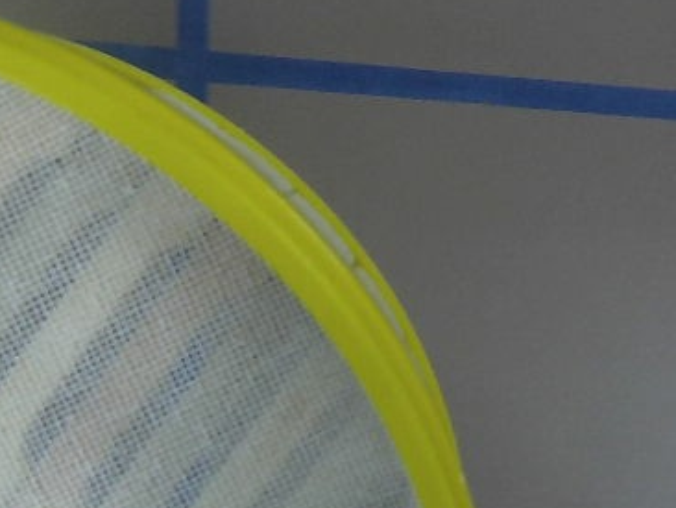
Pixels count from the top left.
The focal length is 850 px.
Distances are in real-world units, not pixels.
Distance of the spot at [462, 104] relative to the spot at [296, 368]? Reply in plain English.
It comes to 5.9 inches.
quick q: the spot at [296, 368] farther from cam than the spot at [462, 104]?
no
Range to the spot at [170, 19]? Reply in plain English.
11.2 inches.
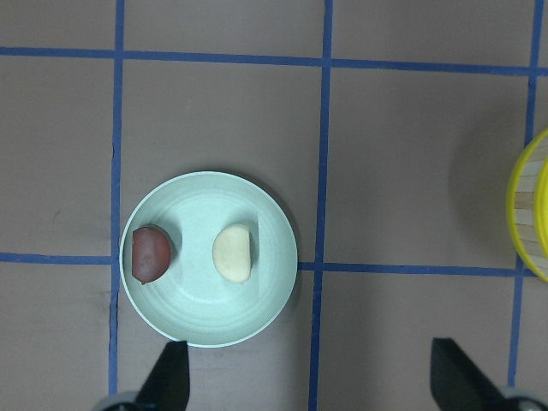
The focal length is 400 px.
Distance of the spot at [409, 259] relative to the spot at [252, 50]? Reply in plain English.
It comes to 12.2 inches.
Range to the spot at [490, 212]? Reply in plain English.
18.8 inches.
